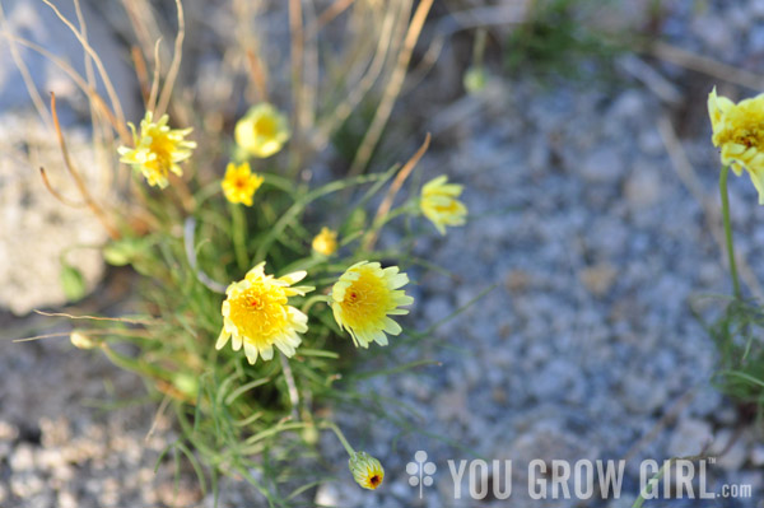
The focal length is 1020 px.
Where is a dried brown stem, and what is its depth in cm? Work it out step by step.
Location: (78, 176)
Edge pixels: (51, 92), (112, 238)
Size in pixels = √((112 − 51)² + (238 − 92)²) = 158 px
True size ≈ 6.4 cm
Depth = focal length × true size ÷ size in pixels = 1020 × 6.4 ÷ 158 = 41.3 cm
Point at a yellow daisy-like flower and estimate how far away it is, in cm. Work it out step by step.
Location: (262, 315)
Edge pixels: (237, 350), (296, 271)
Size in pixels = √((296 − 237)² + (350 − 271)²) = 99 px
True size ≈ 3.2 cm
Depth = focal length × true size ÷ size in pixels = 1020 × 3.2 ÷ 99 = 33.0 cm
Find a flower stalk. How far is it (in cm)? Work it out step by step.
Location: (728, 229)
Edge pixels: (722, 167), (736, 297)
Size in pixels = √((736 − 722)² + (297 − 167)²) = 131 px
True size ≈ 4.2 cm
Depth = focal length × true size ÷ size in pixels = 1020 × 4.2 ÷ 131 = 32.7 cm
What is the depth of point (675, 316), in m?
0.416
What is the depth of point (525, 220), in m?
0.446
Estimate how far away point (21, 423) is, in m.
0.399
